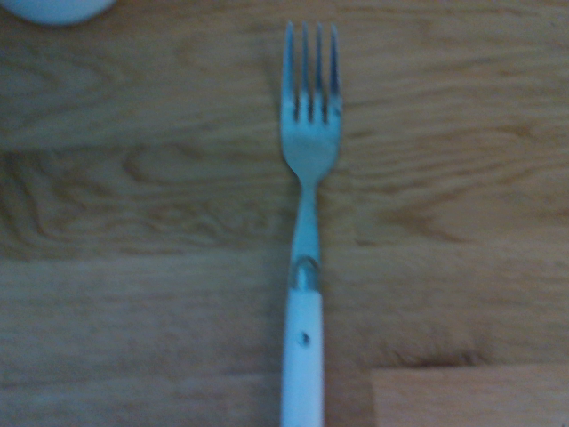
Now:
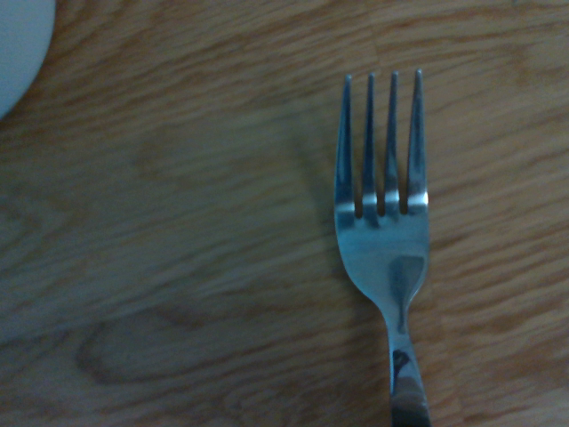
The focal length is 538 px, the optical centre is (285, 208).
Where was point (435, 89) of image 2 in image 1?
[372, 39]
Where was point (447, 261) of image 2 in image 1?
[359, 145]
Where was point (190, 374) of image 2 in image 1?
[190, 185]
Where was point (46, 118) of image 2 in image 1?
[126, 17]
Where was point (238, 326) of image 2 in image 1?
[224, 163]
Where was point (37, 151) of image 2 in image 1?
[117, 36]
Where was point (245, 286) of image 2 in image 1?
[233, 140]
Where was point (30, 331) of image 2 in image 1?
[97, 144]
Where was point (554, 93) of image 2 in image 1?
[445, 54]
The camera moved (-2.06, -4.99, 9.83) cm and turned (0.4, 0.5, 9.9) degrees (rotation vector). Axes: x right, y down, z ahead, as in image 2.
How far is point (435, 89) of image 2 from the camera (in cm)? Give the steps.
Match in image 1: (372, 39)
Lens distortion: small
With the camera's turn undone = (372, 39) rotated by (-0.4, -0.5, -9.9) degrees = (337, 31)
Shift in x = 337 − 435 = -98 px
Pixels from centre = 337 − 285 = 52 px
Depth = (focal length × move right − pixels from centre × move ahead) ÷ shift = (538 × (-2.06) − 52 × 9.83) ÷ (-98) = (-1108.28 − 511.16) ÷ (-98) = -1619.44 ÷ (-98) = 16.5 cm
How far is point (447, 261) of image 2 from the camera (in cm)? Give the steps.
Match in image 1: (359, 145)
Lens distortion: small
With the camera's turn undone = (359, 145) rotated by (-0.4, -0.5, -9.9) degrees = (343, 137)
Shift in y = 137 − 261 = -124 px
Pixels from centre = 137 − 208 = -71 px
Depth = (focal length × move down − pixels from centre × move ahead) ÷ shift = (538 × (-4.99) − (-71) × 9.83) ÷ (-124) = (-2684.62 − (-697.93)) ÷ (-124) = -1986.69 ÷ (-124) = 16.0 cm
